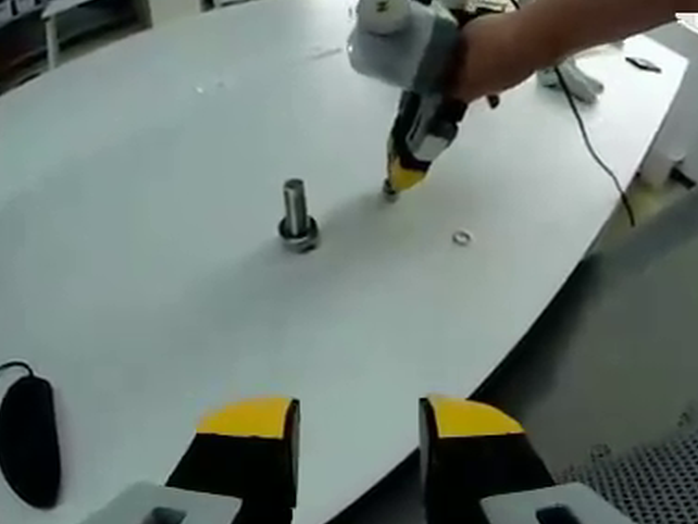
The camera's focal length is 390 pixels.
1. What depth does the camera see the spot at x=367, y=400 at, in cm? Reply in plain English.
The estimated depth of the spot at x=367, y=400 from the camera is 26.8 cm.
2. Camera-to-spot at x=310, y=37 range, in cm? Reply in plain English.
Looking through the camera, the spot at x=310, y=37 is about 74.8 cm away.
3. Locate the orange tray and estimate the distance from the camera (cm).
I can't find the orange tray in this picture.
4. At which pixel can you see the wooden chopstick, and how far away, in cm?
This photo doesn't show any wooden chopstick.
